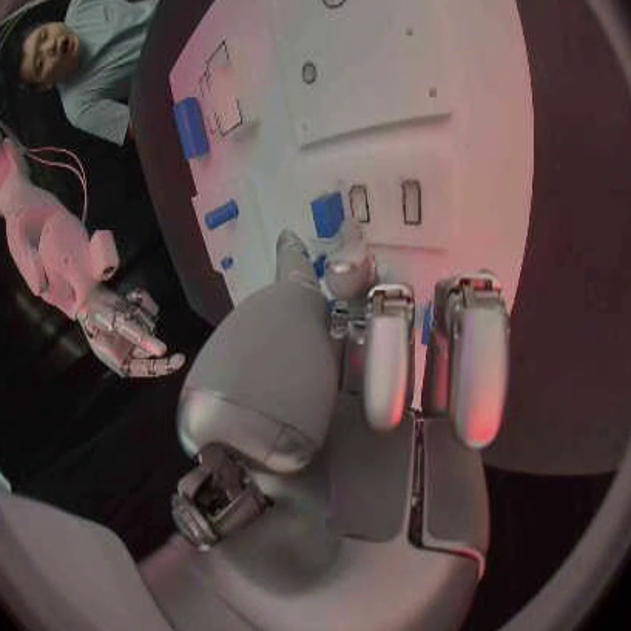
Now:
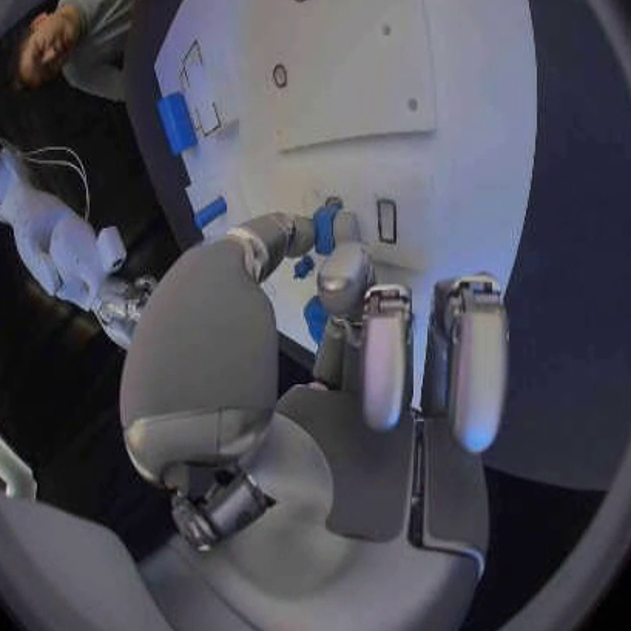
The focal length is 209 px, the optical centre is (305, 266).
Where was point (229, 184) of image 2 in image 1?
[243, 186]
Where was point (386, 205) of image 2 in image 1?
[411, 186]
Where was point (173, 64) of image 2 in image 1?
[195, 66]
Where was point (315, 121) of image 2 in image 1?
[342, 111]
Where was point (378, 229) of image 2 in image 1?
[403, 211]
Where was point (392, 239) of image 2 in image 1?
[417, 221]
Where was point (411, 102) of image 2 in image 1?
[431, 90]
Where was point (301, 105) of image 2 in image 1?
[329, 98]
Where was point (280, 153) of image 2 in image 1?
[302, 148]
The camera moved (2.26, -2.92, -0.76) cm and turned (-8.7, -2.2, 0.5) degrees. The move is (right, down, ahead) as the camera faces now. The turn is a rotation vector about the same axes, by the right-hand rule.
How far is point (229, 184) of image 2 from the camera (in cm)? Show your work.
Match in image 1: (243, 186)
Lens distortion: too large to triangulate
Depth: about 21.8 cm
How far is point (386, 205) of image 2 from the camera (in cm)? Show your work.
Match in image 1: (411, 186)
Lens distortion: too large to triangulate
Depth: about 11.8 cm
